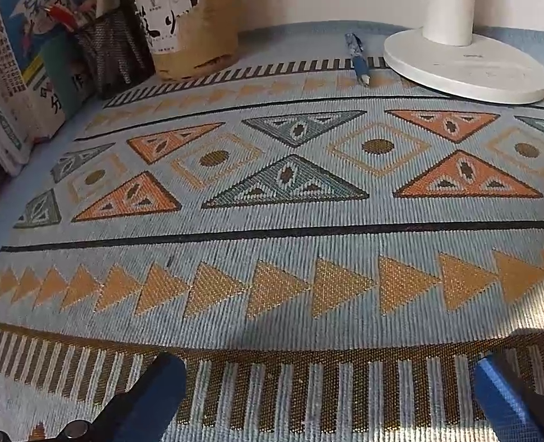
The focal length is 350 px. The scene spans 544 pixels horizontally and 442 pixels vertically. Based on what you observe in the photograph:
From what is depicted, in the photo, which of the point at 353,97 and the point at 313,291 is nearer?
the point at 313,291

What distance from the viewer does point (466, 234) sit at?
0.139 meters

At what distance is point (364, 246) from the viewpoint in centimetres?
14.6

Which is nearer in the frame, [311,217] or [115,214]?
[311,217]

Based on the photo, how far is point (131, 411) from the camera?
2.89 inches

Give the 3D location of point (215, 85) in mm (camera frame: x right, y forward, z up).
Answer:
(-54, 299, 124)

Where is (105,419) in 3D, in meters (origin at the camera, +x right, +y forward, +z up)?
(-0.044, 0.069, -0.047)

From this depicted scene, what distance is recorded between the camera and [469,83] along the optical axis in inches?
8.20

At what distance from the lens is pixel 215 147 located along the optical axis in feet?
0.730

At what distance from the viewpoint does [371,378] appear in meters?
0.106

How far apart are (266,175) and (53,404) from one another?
0.163 m

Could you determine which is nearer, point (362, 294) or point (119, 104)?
point (362, 294)

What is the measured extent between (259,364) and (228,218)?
0.079m

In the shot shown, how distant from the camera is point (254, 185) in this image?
0.618ft

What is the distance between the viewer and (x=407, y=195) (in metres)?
0.162

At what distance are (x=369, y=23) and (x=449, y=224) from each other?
0.301 meters

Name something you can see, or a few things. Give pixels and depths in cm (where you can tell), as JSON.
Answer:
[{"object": "black mesh pen cup", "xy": [115, 50]}, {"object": "brown pen holder", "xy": [188, 25], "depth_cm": 28.1}, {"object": "blue pen", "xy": [359, 59], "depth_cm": 27.1}]

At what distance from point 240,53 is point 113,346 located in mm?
318
